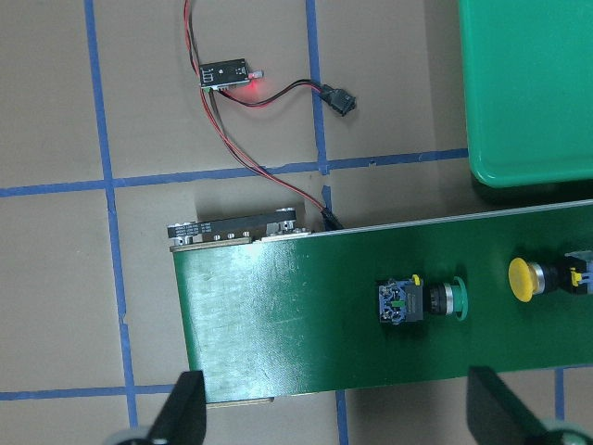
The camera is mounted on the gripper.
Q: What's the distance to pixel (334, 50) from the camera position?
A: 45.8 cm
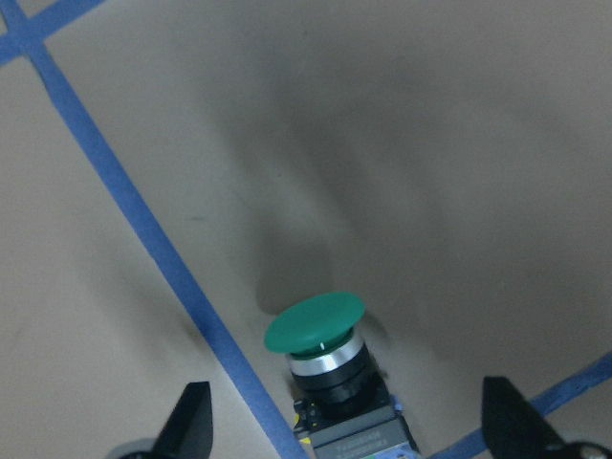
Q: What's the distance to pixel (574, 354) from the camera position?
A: 18.4 cm
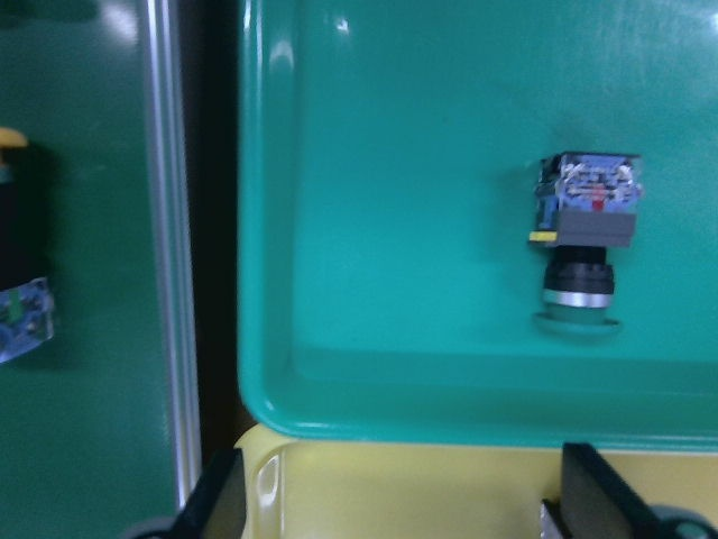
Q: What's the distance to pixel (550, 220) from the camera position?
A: 22.7 cm
